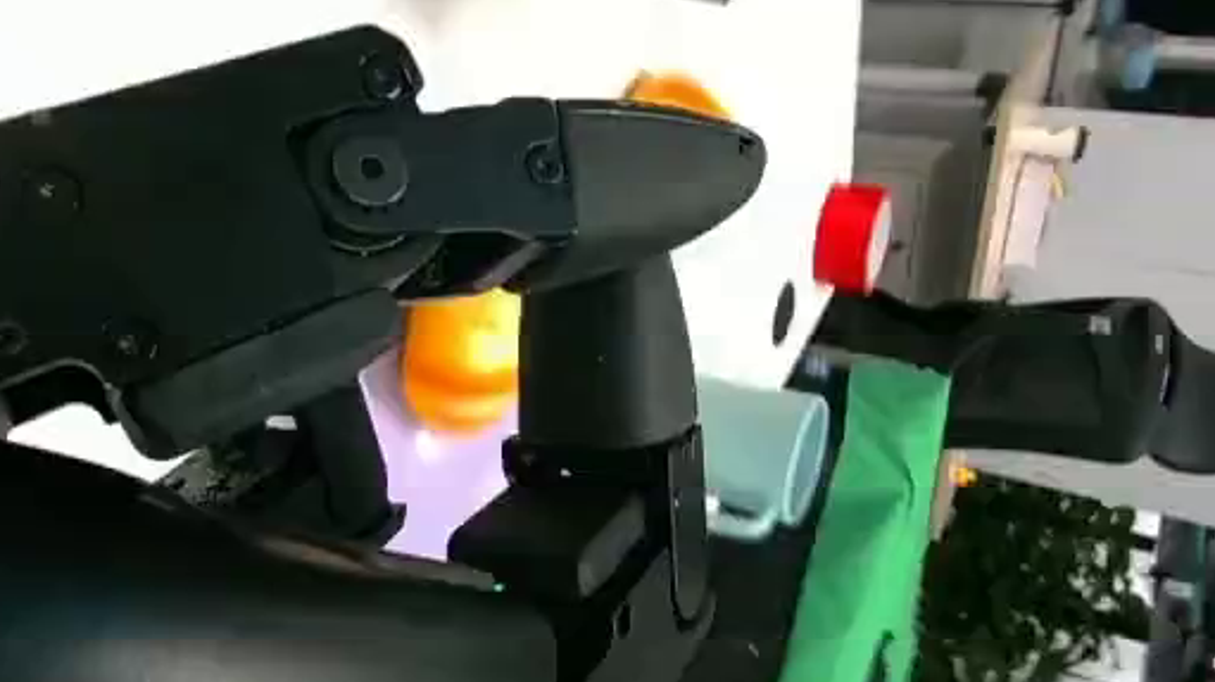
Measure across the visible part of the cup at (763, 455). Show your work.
Physical size ≈ 8.8 cm
Opposite edges: (763, 390), (763, 538)
Size in the image = 538 − 390 = 148 px
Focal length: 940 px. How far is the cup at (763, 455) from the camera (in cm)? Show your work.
Distance = focal length × physical size / size in the image = 940 × 8.8 / 148 = 55.9 cm
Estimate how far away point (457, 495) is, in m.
0.388
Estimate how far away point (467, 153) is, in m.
0.082
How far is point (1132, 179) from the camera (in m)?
1.811
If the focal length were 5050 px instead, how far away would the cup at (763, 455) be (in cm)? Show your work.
Distance = focal length × physical size / size in the image = 5050 × 8.8 / 148 = 300.3 cm
